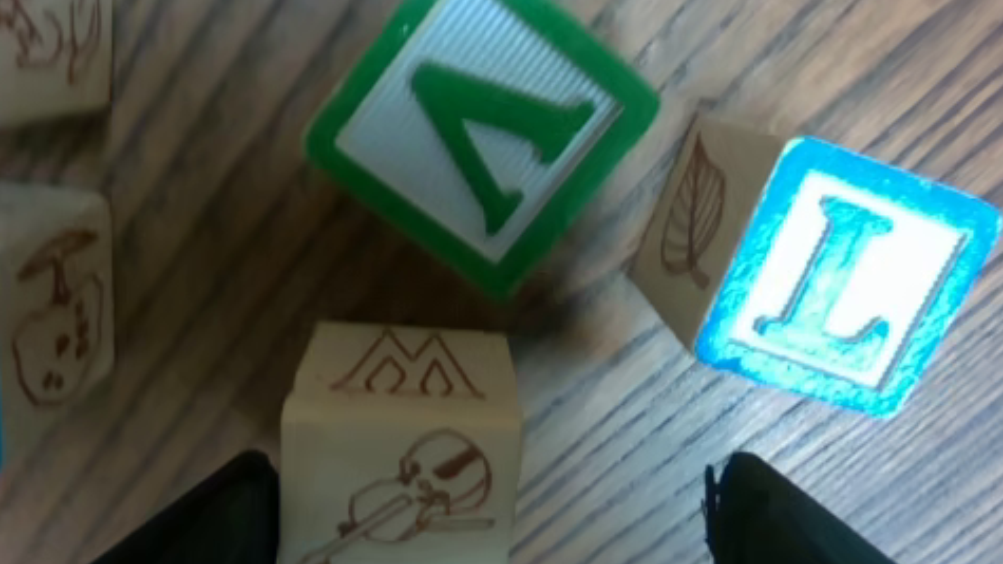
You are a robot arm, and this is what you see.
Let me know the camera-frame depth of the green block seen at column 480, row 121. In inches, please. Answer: approximately 2.9 in
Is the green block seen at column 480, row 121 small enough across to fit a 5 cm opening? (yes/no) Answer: yes
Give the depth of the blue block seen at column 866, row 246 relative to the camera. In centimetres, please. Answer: approximately 8.1 cm
